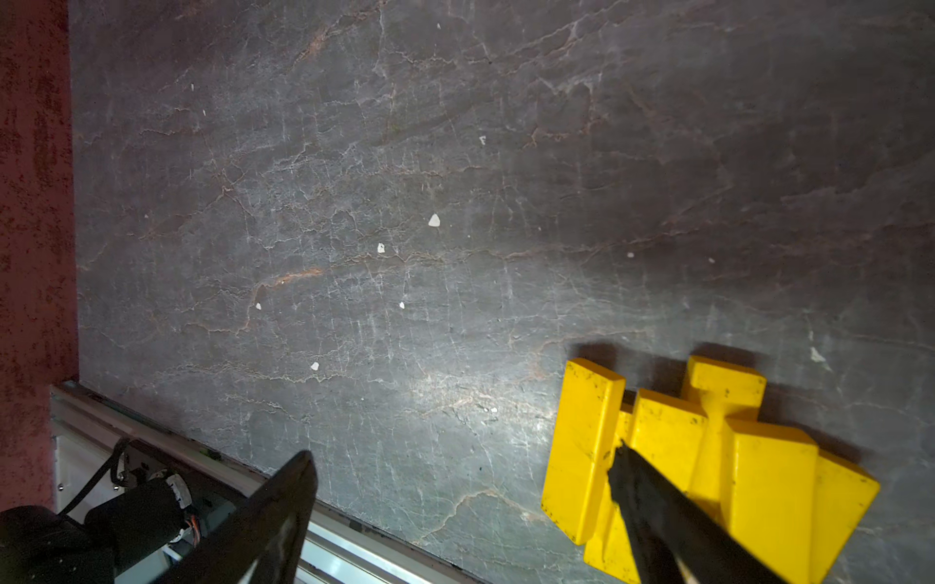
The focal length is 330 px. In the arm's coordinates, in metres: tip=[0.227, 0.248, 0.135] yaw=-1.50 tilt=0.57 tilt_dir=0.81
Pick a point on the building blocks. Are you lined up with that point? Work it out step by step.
Building blocks: pixel (709, 455)
Where the gripper would land: (541, 362)
Offset right in the image: about 0.087 m
Offset up in the image: about -0.032 m
Image right, in the arm's axes = (cos(yaw), sin(yaw)) = (cos(-1.50), sin(-1.50)) = (0.071, -0.997)
Image up, in the arm's axes = (-sin(yaw), cos(yaw)) = (0.997, 0.071)
Move = offset right * image right + offset up * image up = 0.087 * (0.071, -0.997) + (-0.032) * (0.997, 0.071) = (-0.026, -0.089) m
Target = tip + move = (0.227, 0.248) + (-0.026, -0.089) = (0.201, 0.159) m
Length of the move = sqrt((-0.026)^2 + (-0.089)^2) = 0.093 m
Lined up (within 0.02 m)? 0.093 >= 0.02, so no
